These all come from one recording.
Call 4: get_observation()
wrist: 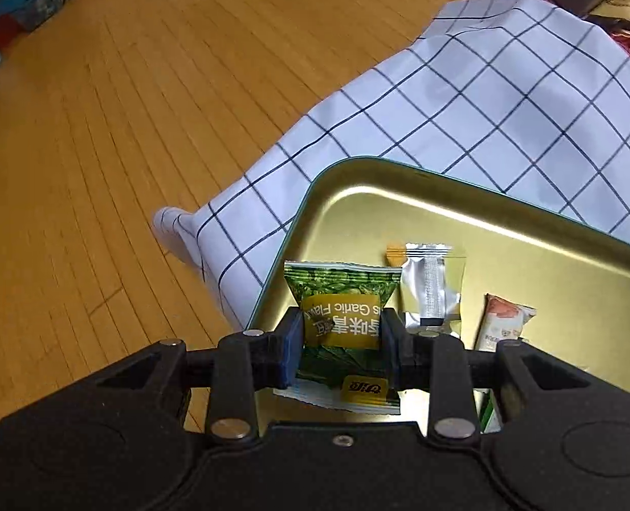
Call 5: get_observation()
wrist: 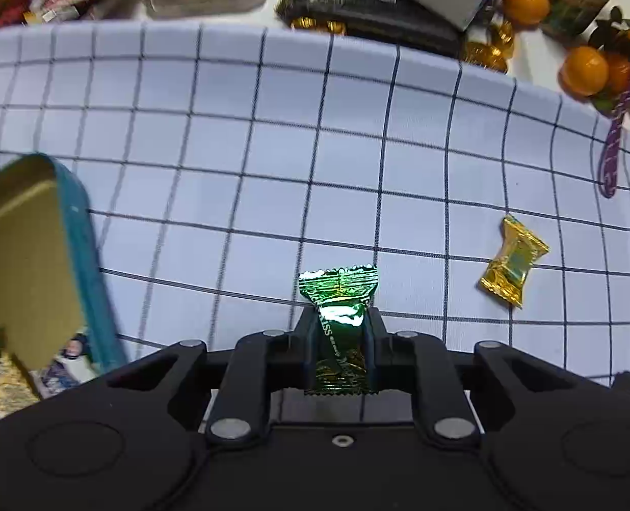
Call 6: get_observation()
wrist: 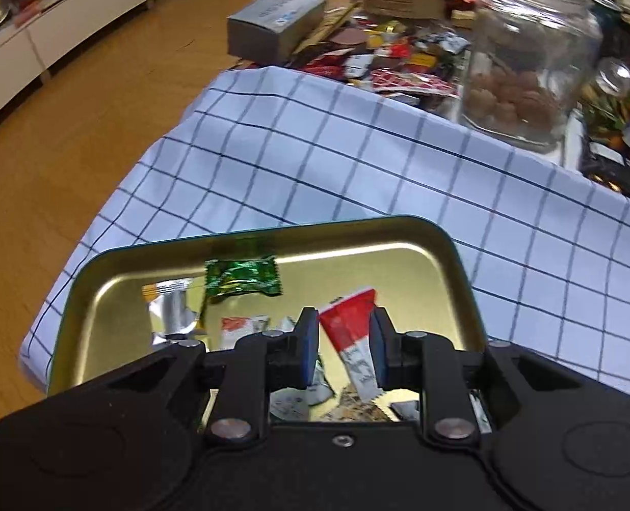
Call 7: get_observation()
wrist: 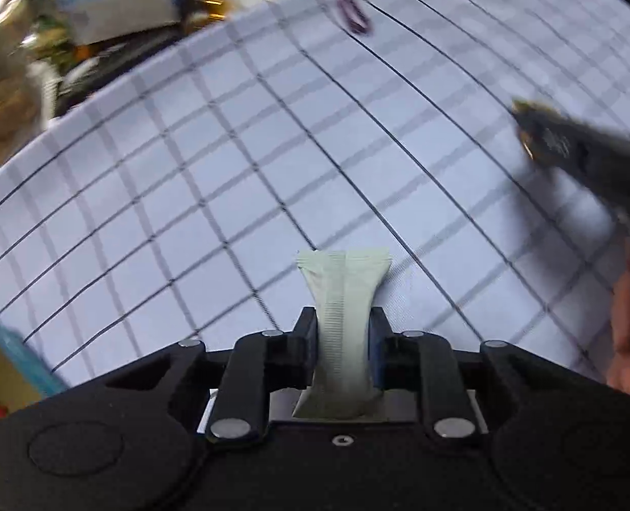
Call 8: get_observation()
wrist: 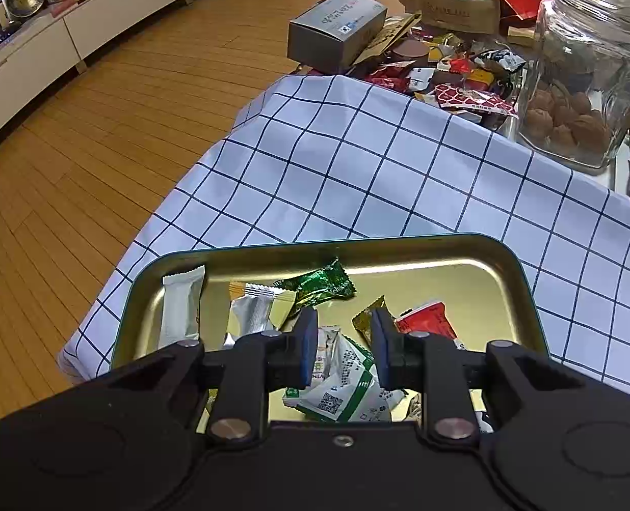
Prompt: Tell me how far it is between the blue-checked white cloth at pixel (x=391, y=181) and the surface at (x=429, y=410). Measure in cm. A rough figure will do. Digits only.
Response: 26

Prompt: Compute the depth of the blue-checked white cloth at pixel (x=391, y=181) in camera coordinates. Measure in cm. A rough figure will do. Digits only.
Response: 31

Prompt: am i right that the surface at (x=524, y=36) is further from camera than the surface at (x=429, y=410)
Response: Yes.

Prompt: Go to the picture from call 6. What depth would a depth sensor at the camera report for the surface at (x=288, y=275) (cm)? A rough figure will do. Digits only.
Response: 29

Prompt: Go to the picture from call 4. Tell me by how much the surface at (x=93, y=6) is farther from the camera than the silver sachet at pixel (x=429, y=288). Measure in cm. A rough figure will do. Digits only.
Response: 69

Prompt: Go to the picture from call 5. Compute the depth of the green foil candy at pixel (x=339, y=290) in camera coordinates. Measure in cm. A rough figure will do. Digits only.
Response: 14

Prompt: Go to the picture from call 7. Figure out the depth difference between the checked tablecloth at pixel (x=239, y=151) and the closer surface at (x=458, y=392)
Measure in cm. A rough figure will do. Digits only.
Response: 17

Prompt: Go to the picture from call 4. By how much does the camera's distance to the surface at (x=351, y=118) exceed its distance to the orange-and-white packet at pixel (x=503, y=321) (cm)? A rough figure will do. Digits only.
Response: 7

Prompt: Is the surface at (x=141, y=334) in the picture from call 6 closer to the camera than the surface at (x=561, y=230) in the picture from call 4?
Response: No.

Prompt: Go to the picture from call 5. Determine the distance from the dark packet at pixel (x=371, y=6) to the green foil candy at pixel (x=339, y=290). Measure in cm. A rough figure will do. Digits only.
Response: 21

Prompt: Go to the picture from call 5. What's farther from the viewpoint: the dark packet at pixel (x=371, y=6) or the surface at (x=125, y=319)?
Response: dark packet at pixel (x=371, y=6)

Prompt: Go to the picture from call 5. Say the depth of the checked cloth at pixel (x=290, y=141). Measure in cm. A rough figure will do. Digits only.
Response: 22

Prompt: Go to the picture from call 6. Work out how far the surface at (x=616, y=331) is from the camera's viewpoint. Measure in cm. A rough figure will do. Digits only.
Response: 23

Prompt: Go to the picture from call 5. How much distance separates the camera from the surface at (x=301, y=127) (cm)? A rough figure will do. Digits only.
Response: 22

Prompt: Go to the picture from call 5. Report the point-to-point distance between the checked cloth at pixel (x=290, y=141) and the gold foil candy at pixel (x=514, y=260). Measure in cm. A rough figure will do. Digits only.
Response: 14

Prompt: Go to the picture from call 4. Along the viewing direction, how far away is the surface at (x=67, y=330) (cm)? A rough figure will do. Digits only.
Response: 59

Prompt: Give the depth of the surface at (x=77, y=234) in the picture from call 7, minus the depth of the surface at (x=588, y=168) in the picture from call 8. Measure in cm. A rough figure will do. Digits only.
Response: -8

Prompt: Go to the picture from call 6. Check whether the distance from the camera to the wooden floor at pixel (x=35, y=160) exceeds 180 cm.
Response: No.

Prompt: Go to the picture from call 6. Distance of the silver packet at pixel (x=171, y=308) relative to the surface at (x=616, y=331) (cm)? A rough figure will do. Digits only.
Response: 34

